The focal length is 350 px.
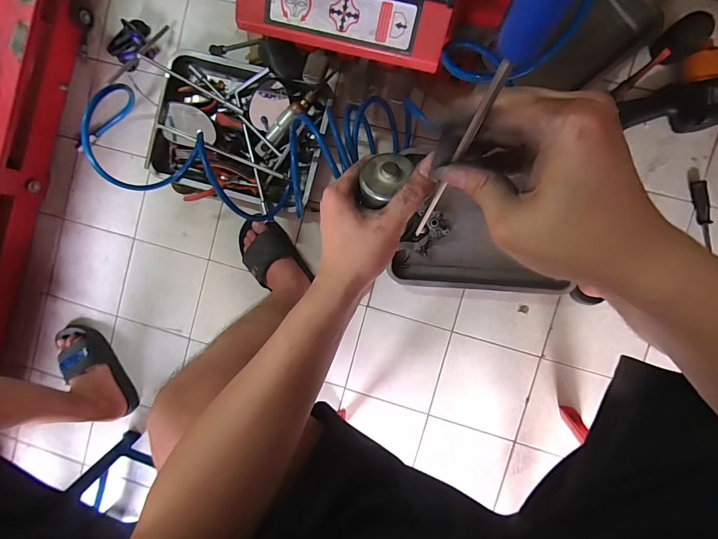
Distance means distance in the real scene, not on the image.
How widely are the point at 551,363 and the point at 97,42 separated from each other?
1.327 meters

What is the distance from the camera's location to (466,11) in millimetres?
686

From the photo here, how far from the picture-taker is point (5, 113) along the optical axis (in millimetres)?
713

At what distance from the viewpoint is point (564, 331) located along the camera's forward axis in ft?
2.643

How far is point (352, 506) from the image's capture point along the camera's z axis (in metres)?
0.325

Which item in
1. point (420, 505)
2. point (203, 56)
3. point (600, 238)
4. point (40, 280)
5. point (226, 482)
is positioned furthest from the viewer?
point (40, 280)

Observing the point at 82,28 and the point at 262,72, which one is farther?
the point at 82,28

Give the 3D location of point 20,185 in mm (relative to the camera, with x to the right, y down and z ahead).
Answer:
(-800, -198, 837)

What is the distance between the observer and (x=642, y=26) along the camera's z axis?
0.726 m

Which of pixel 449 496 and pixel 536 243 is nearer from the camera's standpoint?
pixel 536 243

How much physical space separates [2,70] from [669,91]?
4.322 feet

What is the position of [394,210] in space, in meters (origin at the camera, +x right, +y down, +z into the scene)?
(0.027, -0.045, 0.271)

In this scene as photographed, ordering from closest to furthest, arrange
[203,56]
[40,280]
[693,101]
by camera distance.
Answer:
[693,101] < [203,56] < [40,280]

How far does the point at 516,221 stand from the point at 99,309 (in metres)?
1.048

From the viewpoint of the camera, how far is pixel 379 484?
0.359 meters

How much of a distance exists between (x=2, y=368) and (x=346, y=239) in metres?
1.193

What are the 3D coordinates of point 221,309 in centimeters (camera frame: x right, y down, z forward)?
(-34.7, 10.1, 89.9)

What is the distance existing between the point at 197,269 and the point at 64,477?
0.651 m

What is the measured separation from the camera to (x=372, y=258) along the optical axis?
27.7 centimetres

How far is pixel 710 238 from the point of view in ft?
2.409

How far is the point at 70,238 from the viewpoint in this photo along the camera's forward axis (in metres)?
0.915

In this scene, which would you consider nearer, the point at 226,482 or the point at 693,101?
the point at 226,482

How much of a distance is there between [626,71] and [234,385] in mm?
967
